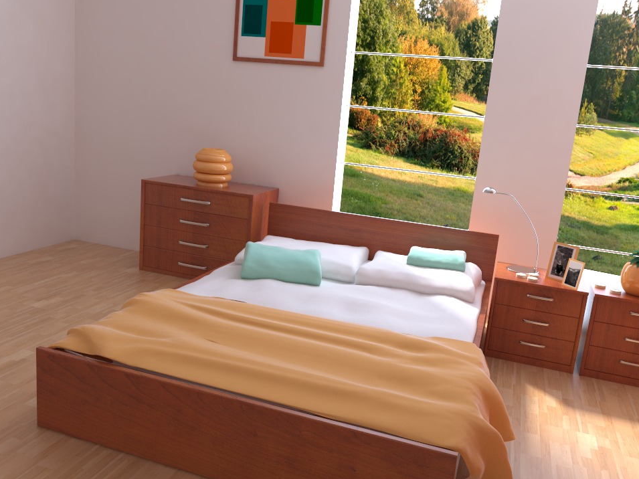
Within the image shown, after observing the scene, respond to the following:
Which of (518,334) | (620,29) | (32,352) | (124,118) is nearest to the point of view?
(32,352)

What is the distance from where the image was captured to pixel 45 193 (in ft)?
14.1

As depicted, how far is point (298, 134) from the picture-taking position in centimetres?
393

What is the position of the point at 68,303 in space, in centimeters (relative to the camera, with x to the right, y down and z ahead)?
(-140, 36, 330)

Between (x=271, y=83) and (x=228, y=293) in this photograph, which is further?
(x=271, y=83)

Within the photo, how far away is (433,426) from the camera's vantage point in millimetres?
1711

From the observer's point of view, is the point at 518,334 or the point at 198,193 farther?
the point at 198,193

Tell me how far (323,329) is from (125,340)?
0.74m

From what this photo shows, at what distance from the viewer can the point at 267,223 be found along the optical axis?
12.6 feet

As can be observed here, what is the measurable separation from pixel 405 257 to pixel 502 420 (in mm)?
1456

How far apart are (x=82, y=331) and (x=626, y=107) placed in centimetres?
472

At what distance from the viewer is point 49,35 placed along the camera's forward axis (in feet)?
13.5

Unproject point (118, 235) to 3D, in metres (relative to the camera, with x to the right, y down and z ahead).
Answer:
(-1.54, -0.03, 4.54)

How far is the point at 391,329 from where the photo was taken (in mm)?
2454

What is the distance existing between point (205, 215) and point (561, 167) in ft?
7.16

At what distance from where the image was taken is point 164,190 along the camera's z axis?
12.7ft

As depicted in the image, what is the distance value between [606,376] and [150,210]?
2.85 m

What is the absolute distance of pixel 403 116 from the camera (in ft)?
18.7

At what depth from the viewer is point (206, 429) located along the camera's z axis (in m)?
1.86

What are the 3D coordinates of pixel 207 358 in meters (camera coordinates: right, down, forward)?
(-0.38, 0.40, 1.99)

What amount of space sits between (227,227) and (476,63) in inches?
121

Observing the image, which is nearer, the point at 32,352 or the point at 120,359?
the point at 120,359

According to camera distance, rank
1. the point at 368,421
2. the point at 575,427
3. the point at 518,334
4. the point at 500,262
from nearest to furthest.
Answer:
1. the point at 368,421
2. the point at 575,427
3. the point at 518,334
4. the point at 500,262
